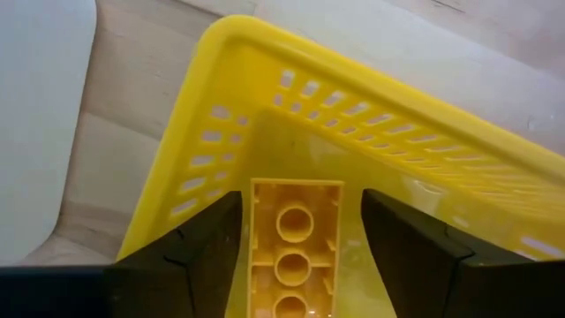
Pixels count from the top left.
1. Which lies at a shorter distance from the camera: point (164, 228) or point (432, 209)? Return JSON.
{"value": "point (164, 228)"}
2. Are the camera and point (61, 215) separated by more than 6 cm? Return JSON.
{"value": true}
3. What is the direct line distance between point (164, 228) and point (380, 141)? Report lengths in cm. Return JSON.
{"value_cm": 7.6}
4. At what distance from the camera does point (380, 141) appear? Report lengths in cm. Return JSON.
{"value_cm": 10.3}
5. Guess how far point (115, 88) is from the lens. Report lengths in cm. Return JSON.
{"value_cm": 11.7}
